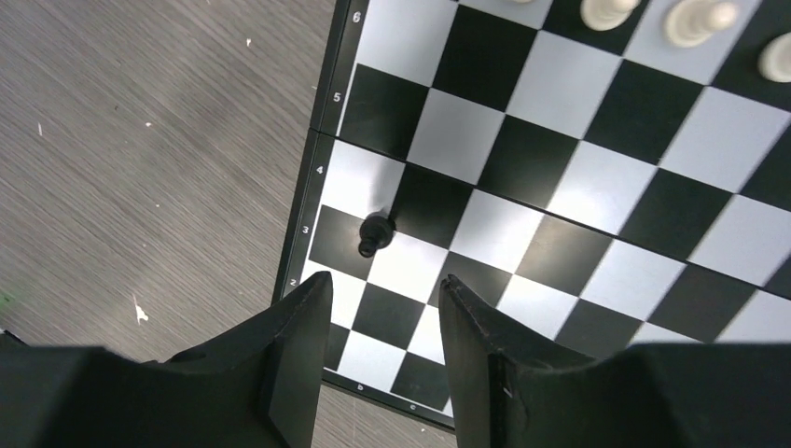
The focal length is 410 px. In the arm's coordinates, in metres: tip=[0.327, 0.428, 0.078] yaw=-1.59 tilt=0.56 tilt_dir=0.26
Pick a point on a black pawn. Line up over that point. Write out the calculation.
Black pawn: pixel (377, 229)
Spot straight below the gripper: (399, 238)
Offset right in the picture ~ -0.009 m
Offset up in the picture ~ 0.006 m
Picture right, in the arm's axes = (cos(yaw), sin(yaw)) = (cos(-1.59), sin(-1.59)) = (-0.019, -1.000)
Picture up, in the arm's axes = (-sin(yaw), cos(yaw)) = (1.000, -0.019)
Move = offset right * picture right + offset up * picture up = -0.009 * (-0.019, -1.000) + 0.006 * (1.000, -0.019) = (0.006, 0.009) m
Target = tip + move = (0.327, 0.428) + (0.006, 0.009) = (0.333, 0.437) m
Distance to move = sqrt(0.006**2 + 0.009**2) = 0.011 m
Lined up before moving (within 0.02 m)? 0.011 < 0.02, so yes
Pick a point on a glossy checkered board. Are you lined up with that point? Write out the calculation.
Glossy checkered board: pixel (567, 151)
Spot straight below the gripper: (399, 238)
Offset right in the picture ~ 0.069 m
Offset up in the picture ~ 0.042 m
Picture right, in the arm's axes = (cos(yaw), sin(yaw)) = (cos(-1.59), sin(-1.59)) = (-0.019, -1.000)
Picture up, in the arm's axes = (-sin(yaw), cos(yaw)) = (1.000, -0.019)
Move = offset right * picture right + offset up * picture up = 0.069 * (-0.019, -1.000) + 0.042 * (1.000, -0.019) = (0.041, -0.070) m
Target = tip + move = (0.327, 0.428) + (0.041, -0.070) = (0.368, 0.358) m
Distance to move = sqrt(0.041**2 + (-0.070)**2) = 0.081 m
Lined up (within 0.02 m)? 0.081 >= 0.02, so no
